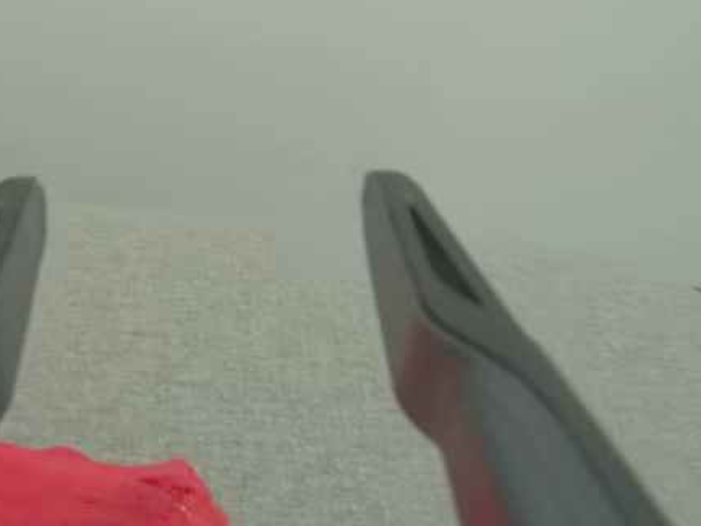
Seen from the camera, pixel (238,152) lies further off than pixel (96,2) by about 4.6 inches.
Seen from the camera, pixel (206,118) lies further off than pixel (182,398) by about 14.2 inches.
Seen from the camera, pixel (662,233) lies further off than pixel (159,473) by about 23.6 inches.
